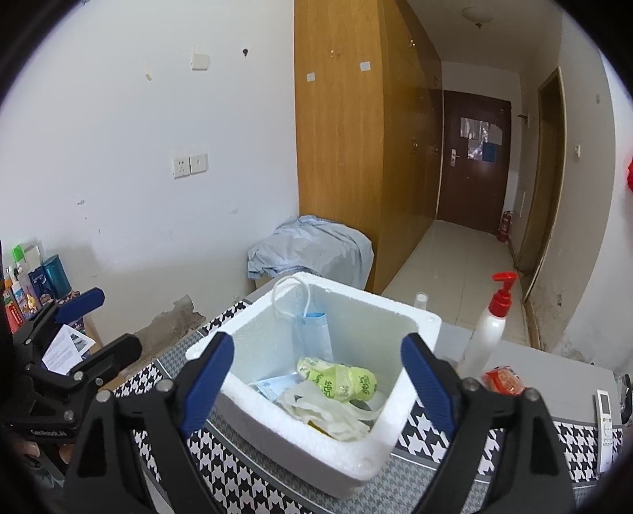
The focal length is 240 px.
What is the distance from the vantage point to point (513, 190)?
244.5 centimetres

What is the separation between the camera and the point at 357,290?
0.860 feet

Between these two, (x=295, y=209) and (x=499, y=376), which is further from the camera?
(x=295, y=209)

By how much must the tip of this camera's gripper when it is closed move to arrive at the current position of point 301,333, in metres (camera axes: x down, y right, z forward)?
(0.038, -0.019, 0.144)

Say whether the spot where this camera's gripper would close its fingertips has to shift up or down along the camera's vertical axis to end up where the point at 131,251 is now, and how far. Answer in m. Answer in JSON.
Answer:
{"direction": "up", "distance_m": 0.112}

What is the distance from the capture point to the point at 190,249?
105.4 centimetres

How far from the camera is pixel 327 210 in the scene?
4.987ft

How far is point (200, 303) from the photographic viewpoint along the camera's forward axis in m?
1.182

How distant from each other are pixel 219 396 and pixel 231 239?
1176 mm

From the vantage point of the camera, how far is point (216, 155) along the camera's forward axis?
100.8 cm

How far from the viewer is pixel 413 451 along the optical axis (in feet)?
0.728

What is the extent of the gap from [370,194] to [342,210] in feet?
0.726

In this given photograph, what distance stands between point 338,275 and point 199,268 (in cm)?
70.8

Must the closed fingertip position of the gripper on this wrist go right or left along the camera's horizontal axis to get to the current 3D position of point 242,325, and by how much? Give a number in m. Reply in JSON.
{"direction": "left", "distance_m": 0.071}

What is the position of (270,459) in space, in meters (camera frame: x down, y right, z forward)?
(0.232, -0.057, 0.224)

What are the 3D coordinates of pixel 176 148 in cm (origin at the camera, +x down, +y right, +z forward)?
(-52.2, -60.8, 82.9)

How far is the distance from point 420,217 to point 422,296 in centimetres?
231.4

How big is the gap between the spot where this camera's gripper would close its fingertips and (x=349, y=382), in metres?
0.113

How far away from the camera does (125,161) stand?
657 mm

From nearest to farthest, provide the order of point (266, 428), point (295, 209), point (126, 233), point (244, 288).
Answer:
point (266, 428) → point (126, 233) → point (244, 288) → point (295, 209)

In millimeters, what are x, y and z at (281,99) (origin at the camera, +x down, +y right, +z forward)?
(-1019, -210, 1185)

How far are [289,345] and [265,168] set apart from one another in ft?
4.019

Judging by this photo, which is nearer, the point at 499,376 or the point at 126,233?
the point at 499,376

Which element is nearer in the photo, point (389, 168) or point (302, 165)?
point (389, 168)

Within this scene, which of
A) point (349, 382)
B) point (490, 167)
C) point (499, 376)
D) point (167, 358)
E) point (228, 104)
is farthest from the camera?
point (490, 167)

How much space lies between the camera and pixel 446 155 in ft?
9.412

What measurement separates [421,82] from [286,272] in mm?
2006
